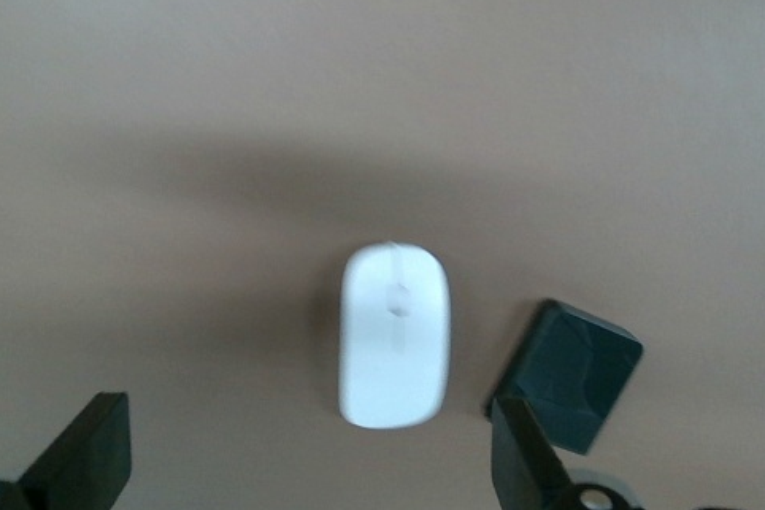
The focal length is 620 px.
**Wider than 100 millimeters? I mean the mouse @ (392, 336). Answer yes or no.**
No.

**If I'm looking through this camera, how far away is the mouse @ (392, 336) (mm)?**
It's about 349 millimeters away.

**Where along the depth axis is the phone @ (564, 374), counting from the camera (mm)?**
I'd say 379 millimeters.

